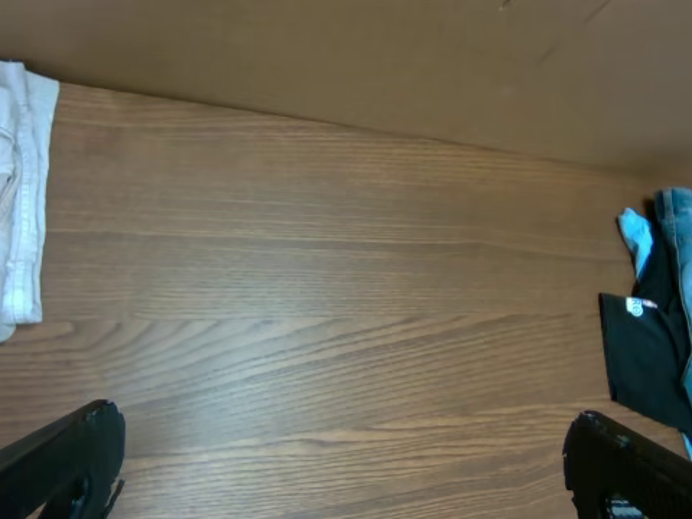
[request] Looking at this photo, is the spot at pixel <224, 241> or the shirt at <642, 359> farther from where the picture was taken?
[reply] the shirt at <642, 359>
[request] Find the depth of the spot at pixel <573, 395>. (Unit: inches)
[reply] about 25.2 inches
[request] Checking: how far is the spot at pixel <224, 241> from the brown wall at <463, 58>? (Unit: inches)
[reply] about 12.9 inches
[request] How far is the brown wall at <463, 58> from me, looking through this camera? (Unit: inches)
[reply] about 20.0 inches
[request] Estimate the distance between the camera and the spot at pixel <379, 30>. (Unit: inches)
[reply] about 18.1 inches
